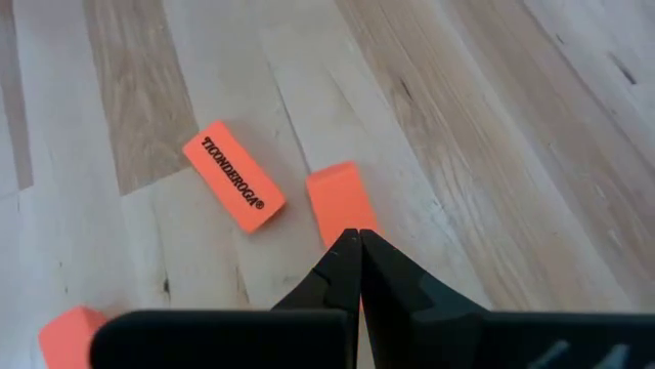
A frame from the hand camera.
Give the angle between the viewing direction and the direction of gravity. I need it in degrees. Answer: 18
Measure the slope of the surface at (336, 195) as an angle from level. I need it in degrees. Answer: 1
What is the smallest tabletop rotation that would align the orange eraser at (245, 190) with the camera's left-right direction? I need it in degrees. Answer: 50
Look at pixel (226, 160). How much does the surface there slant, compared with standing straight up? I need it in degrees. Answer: 90
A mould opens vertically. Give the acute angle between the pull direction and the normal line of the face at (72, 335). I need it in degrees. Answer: 5
